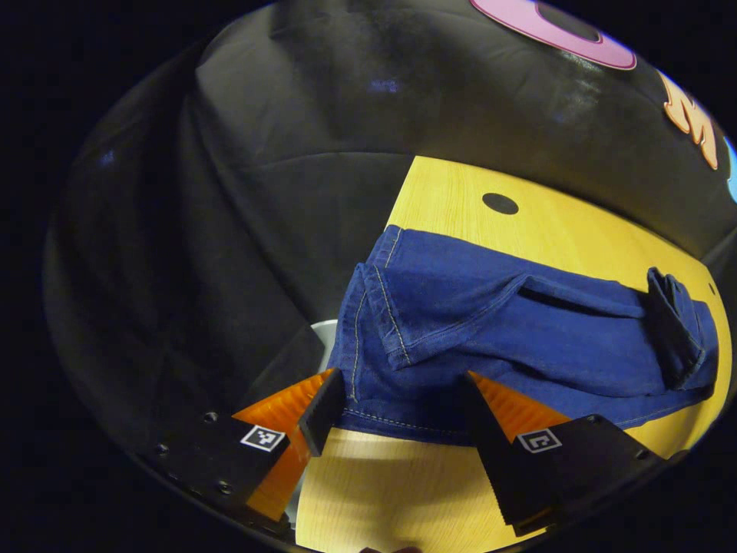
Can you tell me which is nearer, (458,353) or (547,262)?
(458,353)

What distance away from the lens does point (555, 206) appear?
0.32 m

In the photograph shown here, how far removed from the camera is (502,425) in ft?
0.24

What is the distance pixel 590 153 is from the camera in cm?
23.8

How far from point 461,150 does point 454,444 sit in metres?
0.48

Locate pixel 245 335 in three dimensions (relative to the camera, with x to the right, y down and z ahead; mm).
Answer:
(-313, 162, 546)

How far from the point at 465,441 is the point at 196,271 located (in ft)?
1.67

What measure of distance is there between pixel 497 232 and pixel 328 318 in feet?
2.31

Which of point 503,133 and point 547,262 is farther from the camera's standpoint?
point 503,133

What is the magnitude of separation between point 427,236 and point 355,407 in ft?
0.56

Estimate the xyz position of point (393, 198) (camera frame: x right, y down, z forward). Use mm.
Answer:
(51, -194, 513)

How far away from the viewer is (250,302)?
21.71 inches

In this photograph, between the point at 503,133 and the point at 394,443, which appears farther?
the point at 503,133

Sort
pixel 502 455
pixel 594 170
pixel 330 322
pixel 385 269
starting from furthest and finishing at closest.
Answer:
1. pixel 330 322
2. pixel 594 170
3. pixel 385 269
4. pixel 502 455

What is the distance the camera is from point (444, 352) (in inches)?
6.21

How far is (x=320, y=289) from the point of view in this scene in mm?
727

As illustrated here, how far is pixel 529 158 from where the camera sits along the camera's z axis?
1.064 ft

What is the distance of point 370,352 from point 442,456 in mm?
97

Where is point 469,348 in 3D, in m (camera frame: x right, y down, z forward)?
(0.069, 0.057, 0.154)

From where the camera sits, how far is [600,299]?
16.5 centimetres

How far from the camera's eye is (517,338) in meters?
0.16

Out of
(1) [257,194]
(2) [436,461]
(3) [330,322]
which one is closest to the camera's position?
(2) [436,461]

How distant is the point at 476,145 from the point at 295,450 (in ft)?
1.61
